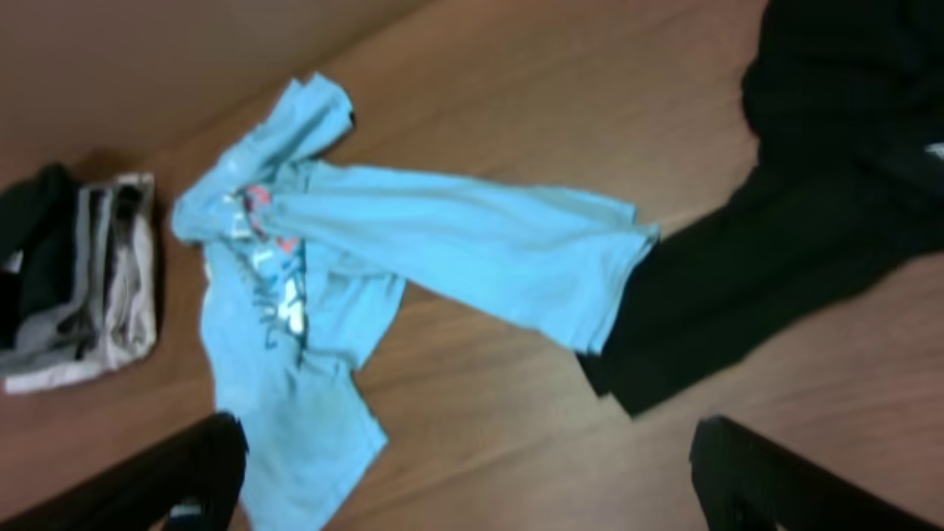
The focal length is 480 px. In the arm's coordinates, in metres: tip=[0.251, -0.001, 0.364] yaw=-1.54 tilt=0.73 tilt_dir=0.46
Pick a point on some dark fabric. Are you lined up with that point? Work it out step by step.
Dark fabric: at (834, 213)
Spot straight below the gripper: (611, 387)
Offset right in the picture: about 0.180 m
Offset up in the picture: about 0.137 m
Picture right, in the arm's axes = (cos(yaw), sin(yaw)) = (cos(-1.54), sin(-1.54)) = (0.031, -1.000)
Picture up, in the arm's axes = (-sin(yaw), cos(yaw)) = (1.000, 0.031)
Move = offset right * picture right + offset up * picture up = 0.180 * (0.031, -1.000) + 0.137 * (1.000, 0.031) = (0.143, -0.176) m
New position = tip + move = (0.251, -0.001) + (0.143, -0.176) = (0.394, -0.177) m
Length of the move = sqrt(0.143^2 + (-0.176)^2) = 0.227 m
Lined up (within 0.02 m)? 0.227 >= 0.02, so no
